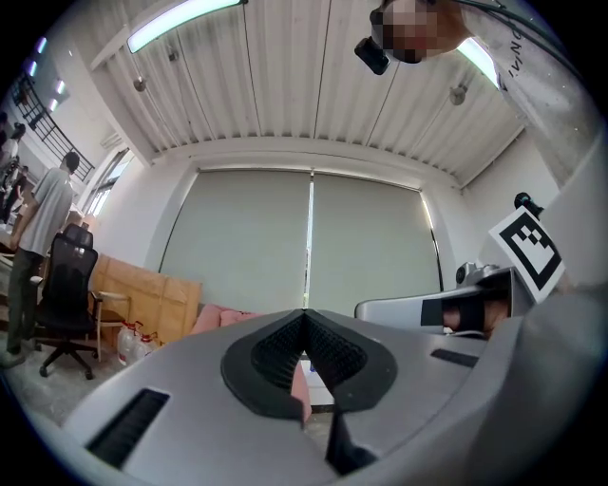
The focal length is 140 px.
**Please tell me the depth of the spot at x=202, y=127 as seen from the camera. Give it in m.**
Its depth is about 1.41 m.

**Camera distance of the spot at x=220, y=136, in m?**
Its depth is about 1.59 m.

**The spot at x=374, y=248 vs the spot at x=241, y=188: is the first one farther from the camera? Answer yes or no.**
no

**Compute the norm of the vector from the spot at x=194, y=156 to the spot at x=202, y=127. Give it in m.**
Around 0.43 m, point to point.

